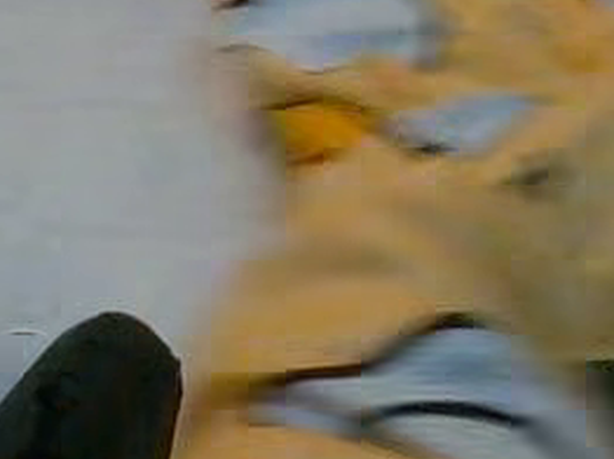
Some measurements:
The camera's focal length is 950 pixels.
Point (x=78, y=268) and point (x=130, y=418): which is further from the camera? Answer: point (x=78, y=268)
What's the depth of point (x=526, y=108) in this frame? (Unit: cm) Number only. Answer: 40.7
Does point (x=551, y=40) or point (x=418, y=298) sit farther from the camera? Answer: point (x=551, y=40)
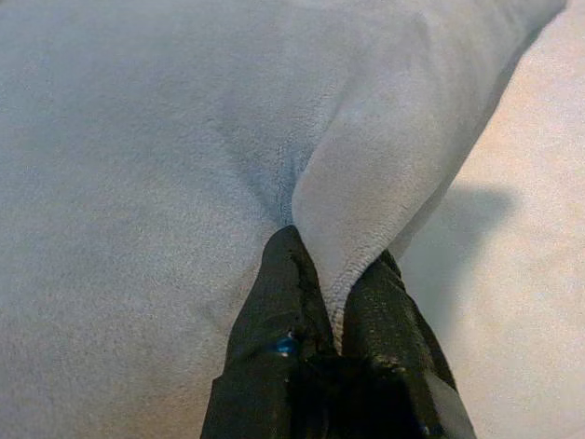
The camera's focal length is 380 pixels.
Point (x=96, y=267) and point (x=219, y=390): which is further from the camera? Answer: point (x=96, y=267)
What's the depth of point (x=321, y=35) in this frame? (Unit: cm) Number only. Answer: 11.9
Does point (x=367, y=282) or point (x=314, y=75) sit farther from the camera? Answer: point (x=314, y=75)
